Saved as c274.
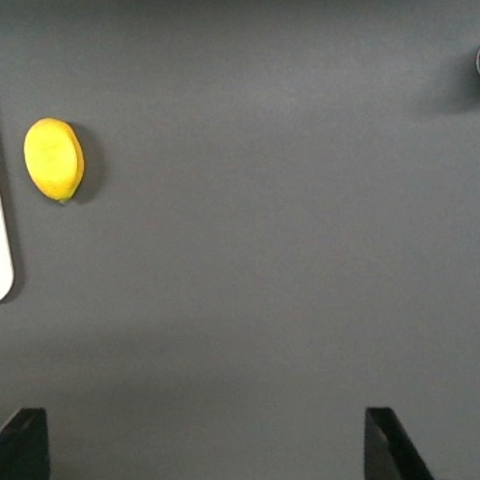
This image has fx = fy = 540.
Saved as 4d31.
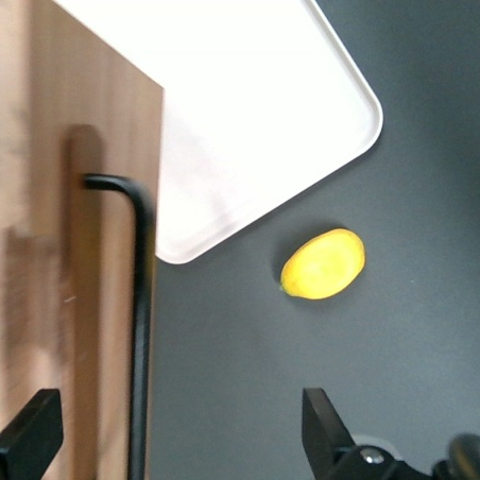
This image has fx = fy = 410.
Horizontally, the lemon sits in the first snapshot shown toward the left.
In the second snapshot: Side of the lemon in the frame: right.
